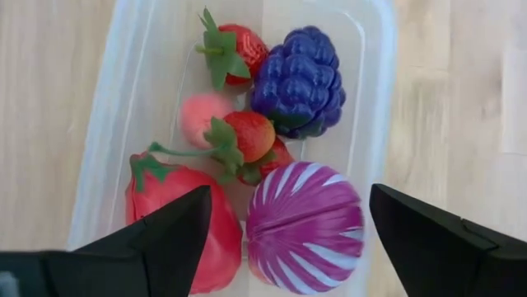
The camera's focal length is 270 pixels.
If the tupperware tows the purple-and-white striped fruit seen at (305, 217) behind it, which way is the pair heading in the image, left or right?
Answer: left
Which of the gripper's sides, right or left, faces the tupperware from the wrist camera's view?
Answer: left
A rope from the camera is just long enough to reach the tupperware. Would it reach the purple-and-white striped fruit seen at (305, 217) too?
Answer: yes
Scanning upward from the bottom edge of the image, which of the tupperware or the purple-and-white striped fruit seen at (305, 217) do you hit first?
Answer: the purple-and-white striped fruit
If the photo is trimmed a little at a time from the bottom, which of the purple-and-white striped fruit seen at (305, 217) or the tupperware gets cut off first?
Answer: the purple-and-white striped fruit
